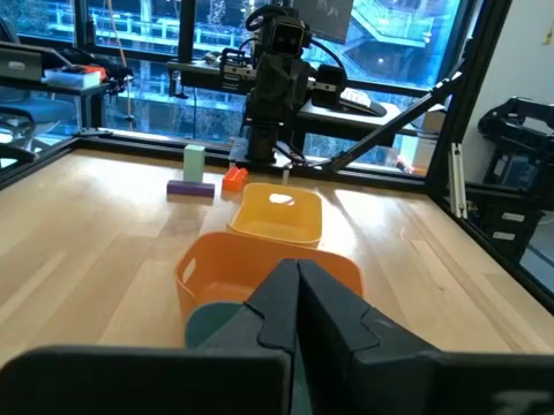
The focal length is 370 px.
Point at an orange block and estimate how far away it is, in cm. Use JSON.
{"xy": [233, 180], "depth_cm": 64.6}
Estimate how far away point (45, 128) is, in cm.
304.3
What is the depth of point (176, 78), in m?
1.221
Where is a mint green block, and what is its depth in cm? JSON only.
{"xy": [193, 150], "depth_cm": 61.2}
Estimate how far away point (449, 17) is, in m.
3.155
